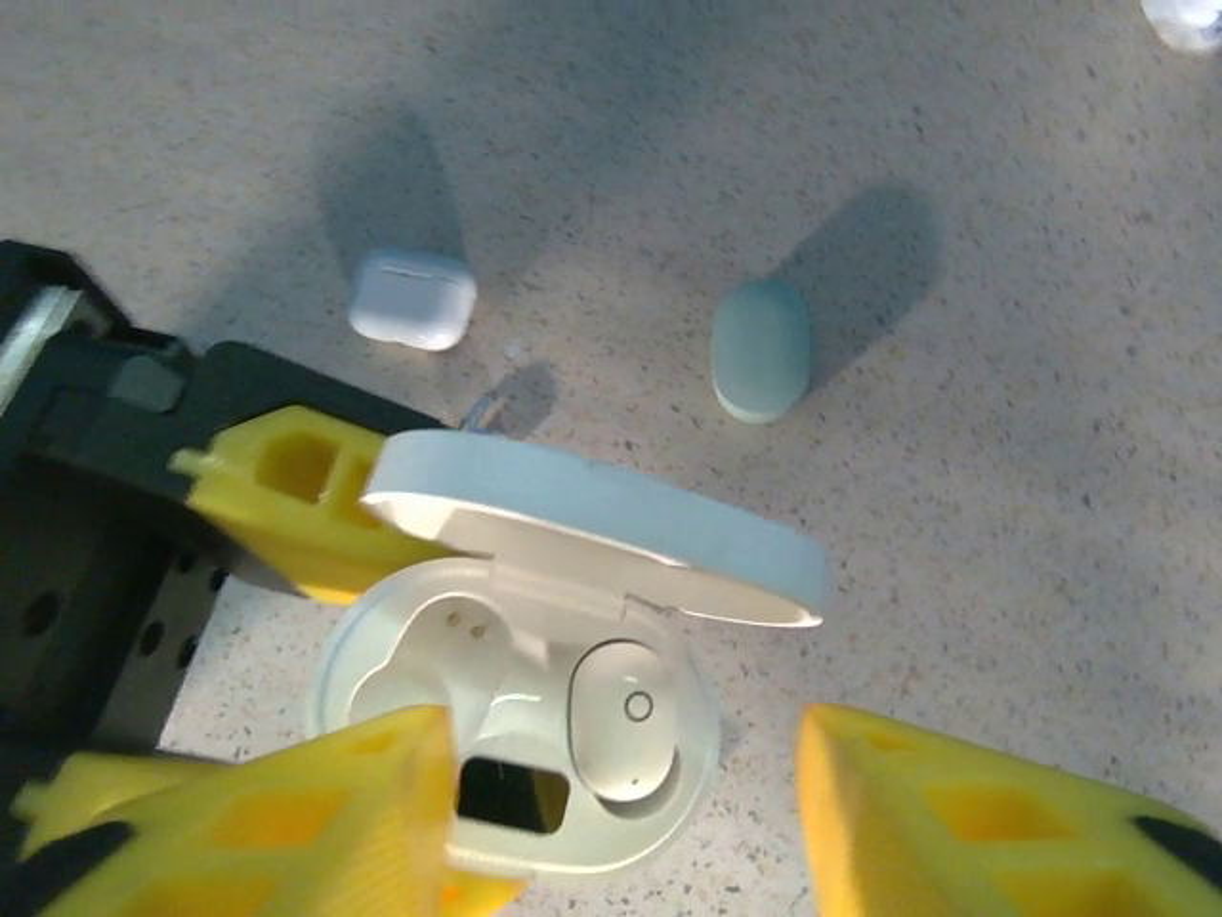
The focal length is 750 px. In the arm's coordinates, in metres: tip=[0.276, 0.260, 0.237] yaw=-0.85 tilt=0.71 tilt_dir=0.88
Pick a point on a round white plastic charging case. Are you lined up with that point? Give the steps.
Round white plastic charging case: at (518, 738)
Spot straight below the gripper: (634, 735)
Offset right in the image ≈ -0.016 m
Offset up in the image ≈ 0.000 m
Image right, in the arm's axes = (cos(yaw), sin(yaw)) = (cos(-0.85), sin(-0.85)) = (0.660, -0.751)
Image up, in the arm's axes = (-sin(yaw), cos(yaw)) = (0.751, 0.660)
Move = offset right × image right + offset up × image up = -0.016 × (0.660, -0.751) + 0.000 × (0.751, 0.660) = (-0.011, 0.012) m
New position = tip + move = (0.276, 0.260) + (-0.011, 0.012) = (0.265, 0.272) m
Length of the move = √((-0.011)² + 0.012²) = 0.016 m
Lined up (within 0.02 m)? 0.016 < 0.02, so yes
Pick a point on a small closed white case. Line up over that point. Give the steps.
Small closed white case: at (411, 298)
Spot straight below the gripper: (634, 735)
Offset right in the image ≈ -0.123 m
Offset up in the image ≈ 0.169 m
Image right, in the arm's axes = (cos(yaw), sin(yaw)) = (cos(-0.85), sin(-0.85)) = (0.660, -0.751)
Image up, in the arm's axes = (-sin(yaw), cos(yaw)) = (0.751, 0.660)
Move = offset right × image right + offset up × image up = -0.123 × (0.660, -0.751) + 0.169 × (0.751, 0.660) = (0.046, 0.204) m
New position = tip + move = (0.276, 0.260) + (0.046, 0.204) = (0.322, 0.464) m
Length of the move = √(0.046² + 0.204²) = 0.209 m
Lined up to begin with (within 0.02 m)? 0.209 ≥ 0.02, so no
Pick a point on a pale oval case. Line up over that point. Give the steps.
Pale oval case: at (760, 350)
Spot straight below the gripper: (634, 735)
Offset right in the image ≈ 0.032 m
Offset up in the image ≈ 0.132 m
Image right, in the arm's axes = (cos(yaw), sin(yaw)) = (cos(-0.85), sin(-0.85)) = (0.660, -0.751)
Image up, in the arm's axes = (-sin(yaw), cos(yaw)) = (0.751, 0.660)
Move = offset right × image right + offset up × image up = 0.032 × (0.660, -0.751) + 0.132 × (0.751, 0.660) = (0.120, 0.063) m
New position = tip + move = (0.276, 0.260) + (0.120, 0.063) = (0.396, 0.323) m
Length of the move = √(0.120² + 0.063²) = 0.136 m
Lined up to begin with (within 0.02 m)? 0.136 ≥ 0.02, so no
